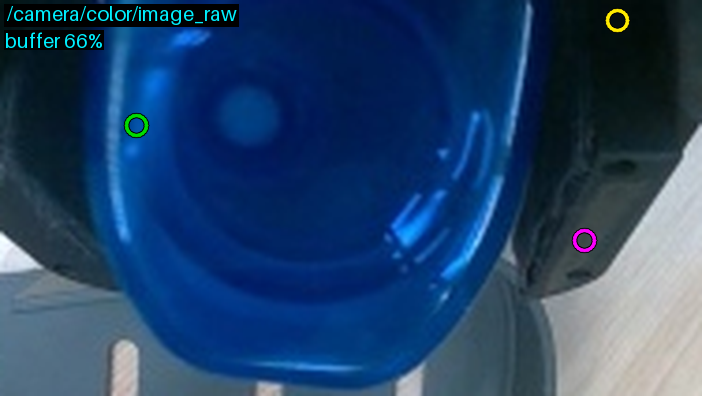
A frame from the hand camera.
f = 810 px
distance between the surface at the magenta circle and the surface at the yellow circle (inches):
1
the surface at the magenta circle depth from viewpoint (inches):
4
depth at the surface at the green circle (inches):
3
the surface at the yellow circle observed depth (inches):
3
